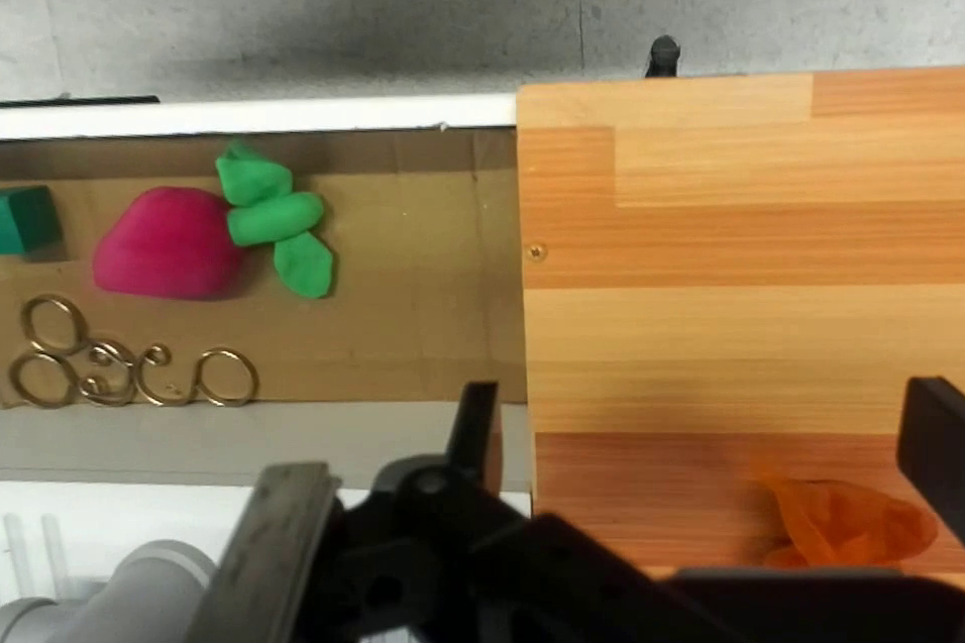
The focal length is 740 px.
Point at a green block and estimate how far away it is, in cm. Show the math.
Location: (6, 222)
Endpoints: (3, 187), (9, 255)
Size in the image = √((9 − 3)² + (255 − 187)²) = 68 px
Real size ≈ 3.3 cm
Distance = focal length × real size / size in the image = 740 × 3.3 / 68 = 35.9 cm
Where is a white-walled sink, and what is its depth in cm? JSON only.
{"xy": [380, 114], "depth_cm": 29.5}
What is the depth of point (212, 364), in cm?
42.5
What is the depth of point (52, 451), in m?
0.383
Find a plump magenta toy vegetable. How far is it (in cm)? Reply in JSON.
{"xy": [168, 243], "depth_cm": 37.5}
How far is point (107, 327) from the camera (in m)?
0.417
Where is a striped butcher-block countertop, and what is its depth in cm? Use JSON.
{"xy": [835, 348], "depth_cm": 29.8}
